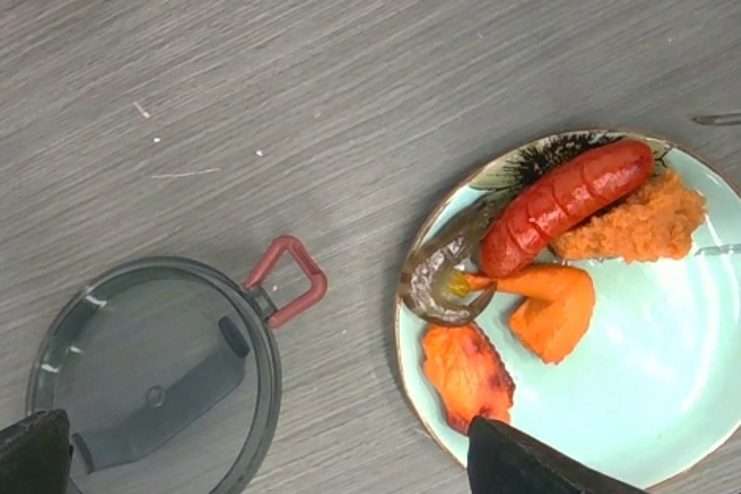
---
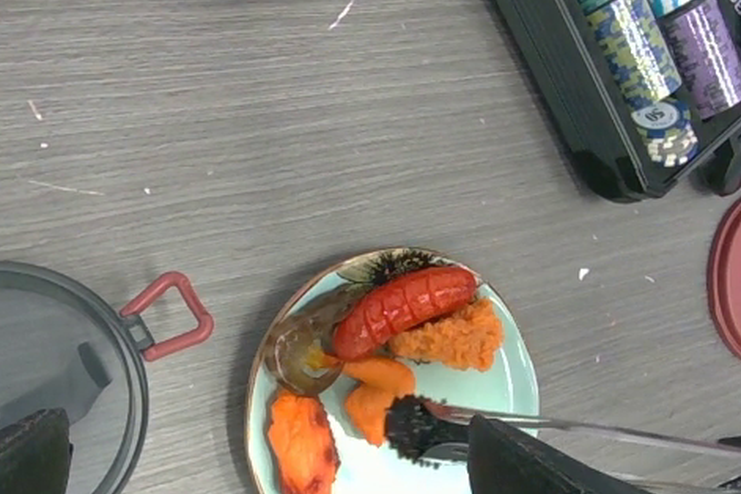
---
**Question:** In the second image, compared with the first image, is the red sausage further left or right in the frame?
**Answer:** left

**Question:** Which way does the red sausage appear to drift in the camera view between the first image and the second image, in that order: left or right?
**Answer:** left

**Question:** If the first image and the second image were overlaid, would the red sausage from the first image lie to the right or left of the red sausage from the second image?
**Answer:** right

